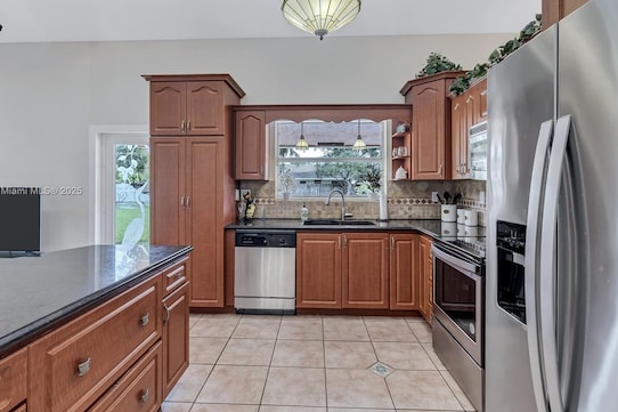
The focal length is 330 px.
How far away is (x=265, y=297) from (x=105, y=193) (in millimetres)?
2544

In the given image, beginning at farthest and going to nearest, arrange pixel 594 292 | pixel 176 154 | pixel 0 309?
1. pixel 176 154
2. pixel 0 309
3. pixel 594 292

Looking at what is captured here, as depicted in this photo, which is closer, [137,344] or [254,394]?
[137,344]

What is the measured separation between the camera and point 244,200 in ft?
13.2

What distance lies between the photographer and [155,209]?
3438 millimetres

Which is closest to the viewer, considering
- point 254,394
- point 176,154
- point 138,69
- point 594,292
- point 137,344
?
point 594,292

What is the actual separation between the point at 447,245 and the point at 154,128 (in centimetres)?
303

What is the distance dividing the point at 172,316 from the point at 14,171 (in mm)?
3842

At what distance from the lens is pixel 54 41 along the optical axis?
4.03 m

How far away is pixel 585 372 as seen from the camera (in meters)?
0.85

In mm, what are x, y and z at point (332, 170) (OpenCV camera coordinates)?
(296, -461, 4203)

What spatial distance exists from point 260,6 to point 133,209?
296 cm

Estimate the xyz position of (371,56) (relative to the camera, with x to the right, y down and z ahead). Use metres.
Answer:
(0.77, -1.86, 4.01)

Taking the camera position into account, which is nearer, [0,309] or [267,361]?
[0,309]

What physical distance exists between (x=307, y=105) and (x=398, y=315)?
2511 millimetres

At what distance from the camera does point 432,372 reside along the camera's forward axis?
2.46 m

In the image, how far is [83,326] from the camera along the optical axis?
1203mm

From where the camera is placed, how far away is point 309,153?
4205 millimetres

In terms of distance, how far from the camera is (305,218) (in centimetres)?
401

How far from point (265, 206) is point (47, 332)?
316 cm

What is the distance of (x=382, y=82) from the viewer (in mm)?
4037

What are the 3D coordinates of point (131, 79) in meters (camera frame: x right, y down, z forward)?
(-2.27, -1.63, 4.08)

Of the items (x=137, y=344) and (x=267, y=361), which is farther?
(x=267, y=361)
